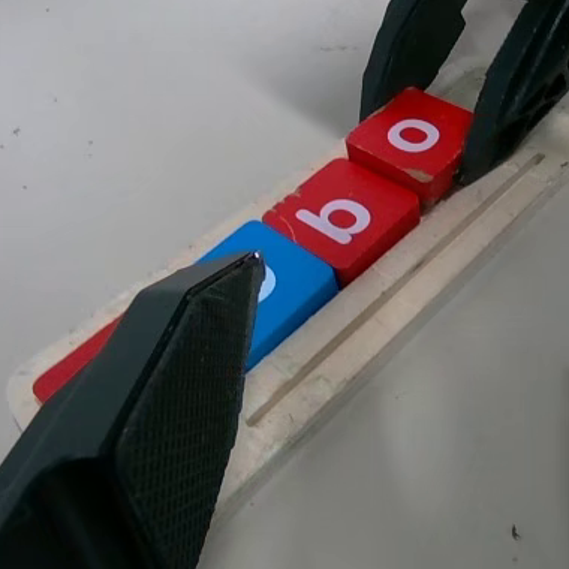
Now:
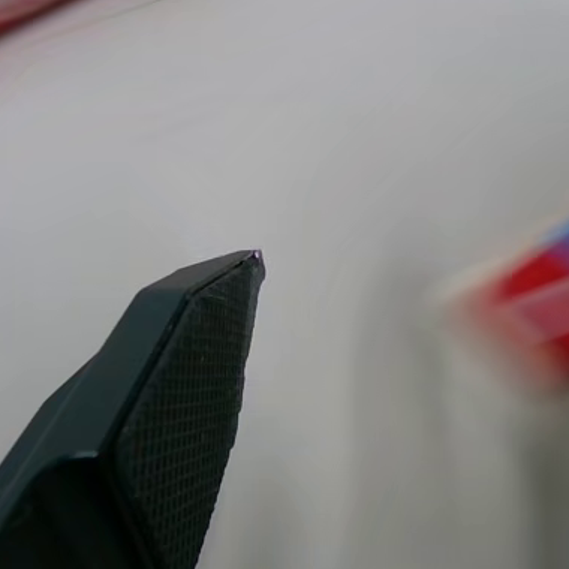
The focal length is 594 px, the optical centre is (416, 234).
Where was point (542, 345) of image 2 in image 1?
hidden
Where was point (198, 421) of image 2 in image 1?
on the gripper
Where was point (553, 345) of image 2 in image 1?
hidden
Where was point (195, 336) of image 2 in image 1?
on the gripper
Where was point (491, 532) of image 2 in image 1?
out of view
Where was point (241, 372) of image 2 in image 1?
on the gripper
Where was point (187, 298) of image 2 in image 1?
on the gripper
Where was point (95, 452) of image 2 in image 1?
on the gripper
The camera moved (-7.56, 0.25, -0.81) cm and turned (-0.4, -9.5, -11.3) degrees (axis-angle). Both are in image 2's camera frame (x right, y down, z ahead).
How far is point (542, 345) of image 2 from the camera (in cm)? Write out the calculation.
Match in image 1: hidden, so can't triangulate
Depth by eye ~ 13.8 cm
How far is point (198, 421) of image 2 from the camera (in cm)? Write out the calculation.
Match in image 1: it moves with the camera, so can't triangulate
Depth by eye ~ 7.2 cm
